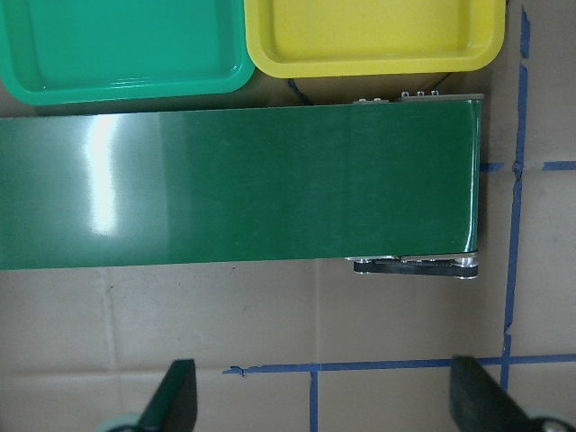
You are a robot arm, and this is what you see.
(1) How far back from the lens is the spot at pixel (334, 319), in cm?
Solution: 50.2 cm
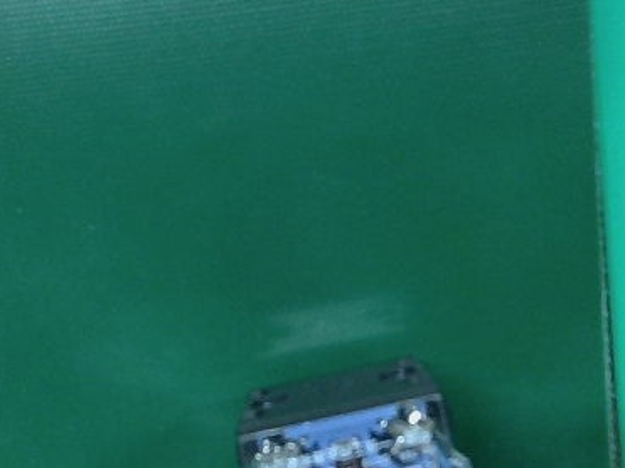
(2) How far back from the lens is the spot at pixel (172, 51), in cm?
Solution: 14.2 cm
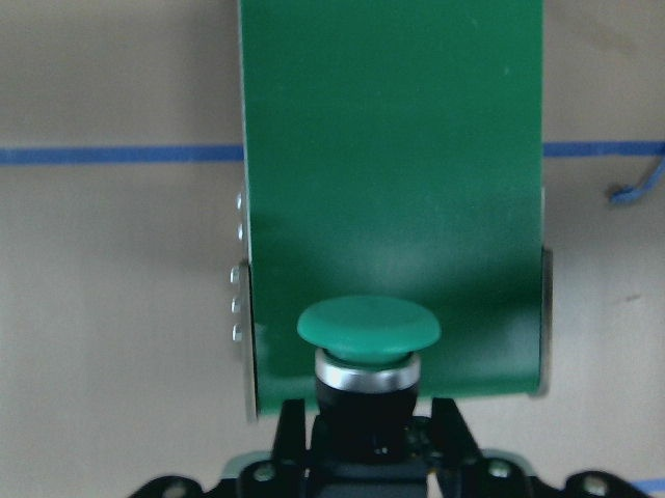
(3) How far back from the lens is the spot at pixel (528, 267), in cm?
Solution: 24.7 cm
